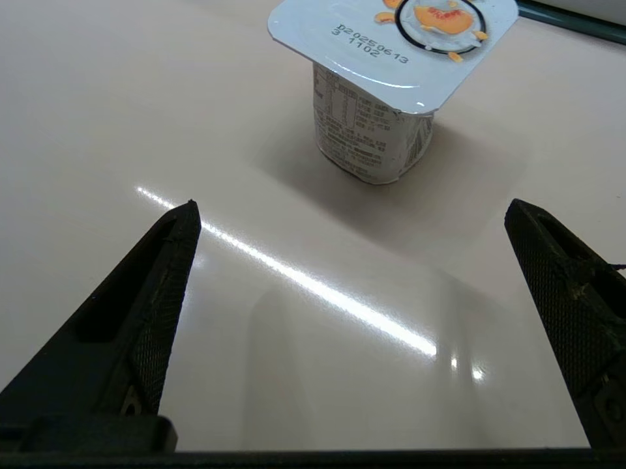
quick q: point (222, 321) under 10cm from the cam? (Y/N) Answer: N
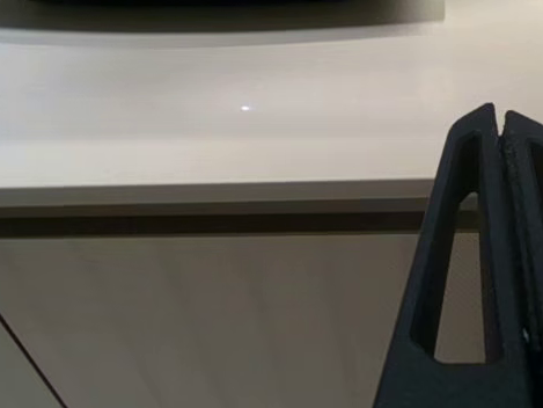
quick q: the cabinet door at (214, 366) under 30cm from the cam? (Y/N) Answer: N
